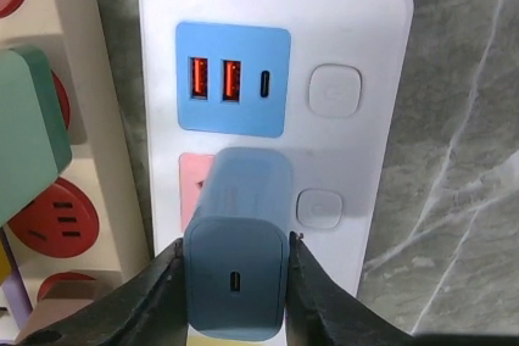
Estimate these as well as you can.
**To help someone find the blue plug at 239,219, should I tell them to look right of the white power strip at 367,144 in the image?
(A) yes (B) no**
(B) no

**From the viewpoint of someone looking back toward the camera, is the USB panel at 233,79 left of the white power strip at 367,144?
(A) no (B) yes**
(A) no

